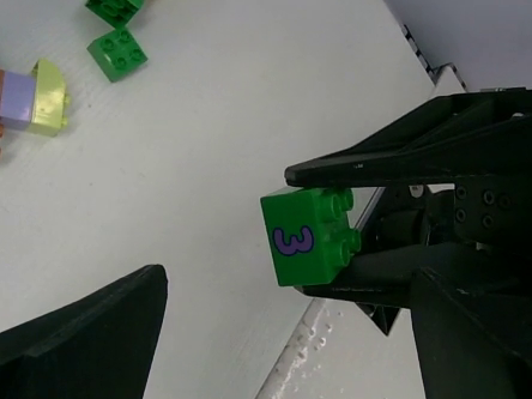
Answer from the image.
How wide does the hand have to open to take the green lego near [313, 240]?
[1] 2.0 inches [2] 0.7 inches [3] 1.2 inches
3
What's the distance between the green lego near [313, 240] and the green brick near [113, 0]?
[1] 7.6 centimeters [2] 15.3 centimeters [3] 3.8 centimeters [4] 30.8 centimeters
4
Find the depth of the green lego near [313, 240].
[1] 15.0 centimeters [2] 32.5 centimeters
1
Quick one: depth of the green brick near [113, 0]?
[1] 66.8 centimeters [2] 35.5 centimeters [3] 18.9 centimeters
2
